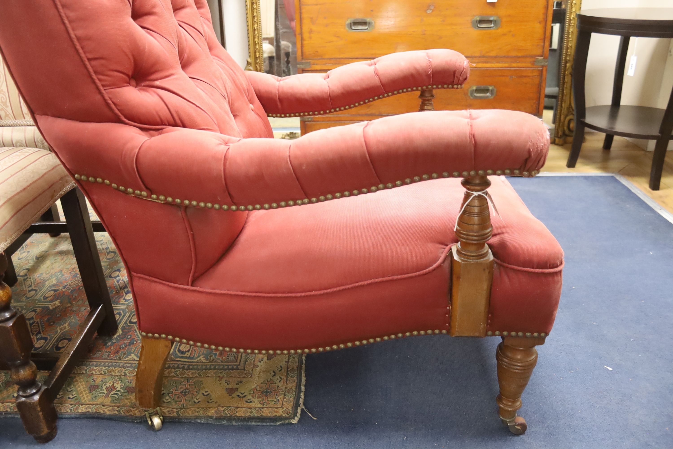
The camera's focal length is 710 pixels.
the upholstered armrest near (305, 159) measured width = 9.8 cm
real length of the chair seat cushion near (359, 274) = 71.8 cm
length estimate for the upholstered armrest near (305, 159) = 72.1 cm
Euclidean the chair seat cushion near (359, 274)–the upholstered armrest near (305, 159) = 23.2 cm
